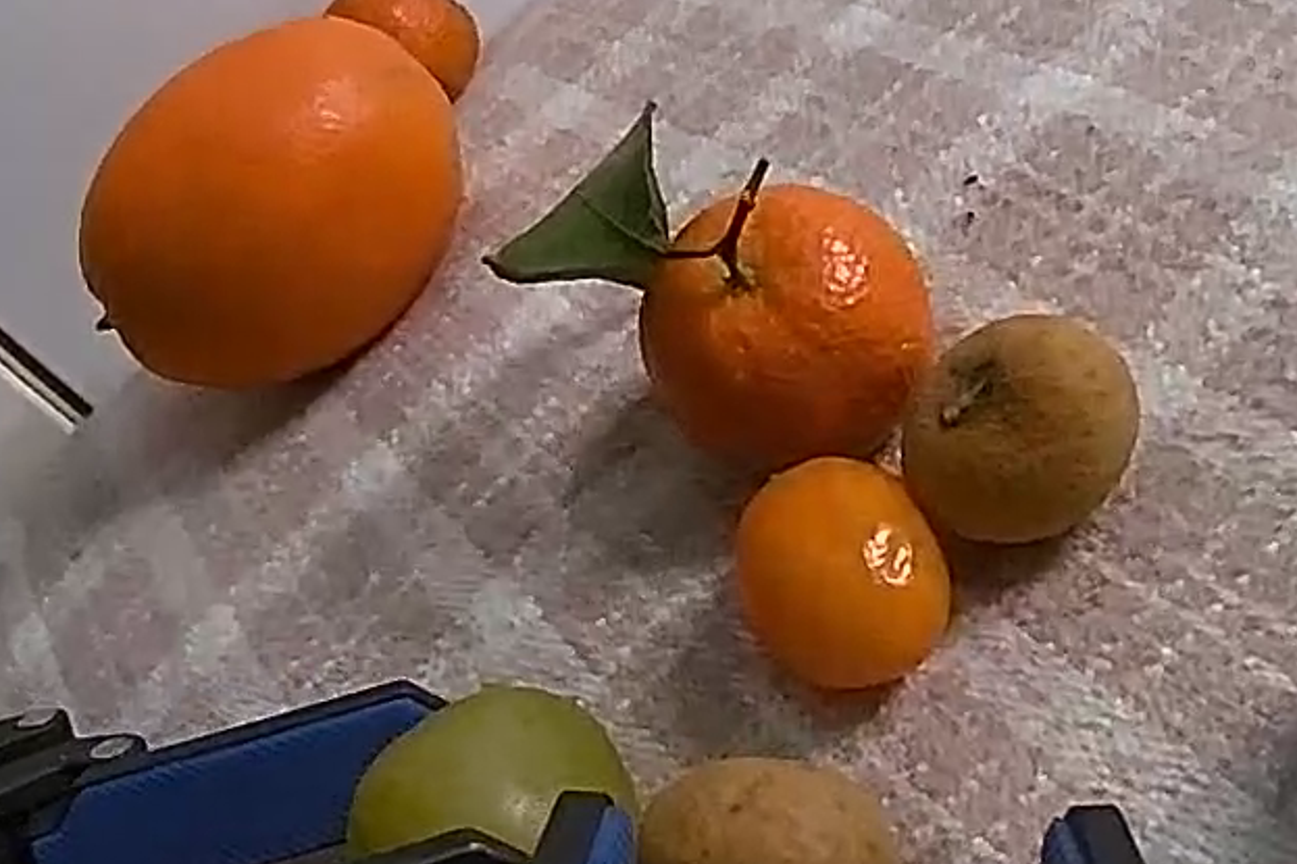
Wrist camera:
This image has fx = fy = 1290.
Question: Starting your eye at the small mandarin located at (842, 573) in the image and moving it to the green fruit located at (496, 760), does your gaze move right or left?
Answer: Left

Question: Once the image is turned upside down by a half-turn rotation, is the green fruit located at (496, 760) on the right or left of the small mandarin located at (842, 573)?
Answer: Right

